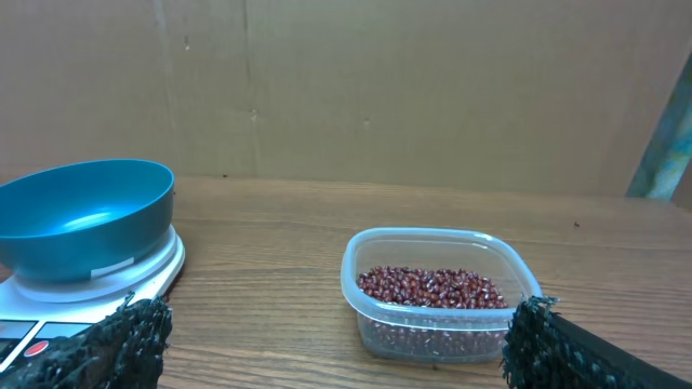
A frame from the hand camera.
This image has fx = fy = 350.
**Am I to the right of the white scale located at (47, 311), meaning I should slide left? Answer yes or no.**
Yes

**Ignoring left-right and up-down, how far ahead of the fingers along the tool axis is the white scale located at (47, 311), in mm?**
161 millimetres

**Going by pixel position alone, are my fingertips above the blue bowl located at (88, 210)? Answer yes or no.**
No

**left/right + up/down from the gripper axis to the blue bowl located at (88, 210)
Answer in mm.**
Left by 297 millimetres; down by 114 millimetres

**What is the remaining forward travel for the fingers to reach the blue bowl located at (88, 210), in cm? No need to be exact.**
28 centimetres

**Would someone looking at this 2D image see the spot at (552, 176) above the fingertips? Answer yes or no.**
Yes

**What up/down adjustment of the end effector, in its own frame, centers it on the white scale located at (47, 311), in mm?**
Down by 151 millimetres

